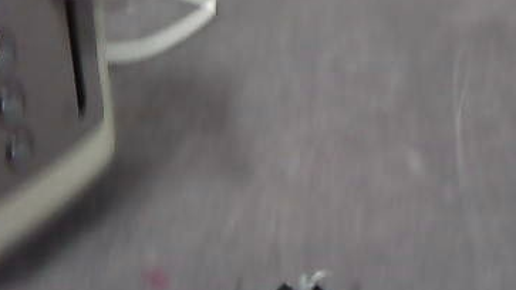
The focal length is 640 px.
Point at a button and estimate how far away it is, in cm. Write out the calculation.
Location: (2, 46)
Edges: (0, 31), (0, 73)
Apparent size = 73 − 31 = 42 px
Actual size ≈ 1.5 cm
Depth = focal length × actual size / apparent size = 640 × 1.5 / 42 = 22.9 cm
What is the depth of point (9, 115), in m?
0.24
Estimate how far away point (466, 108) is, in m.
0.44
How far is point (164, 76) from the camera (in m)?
0.45
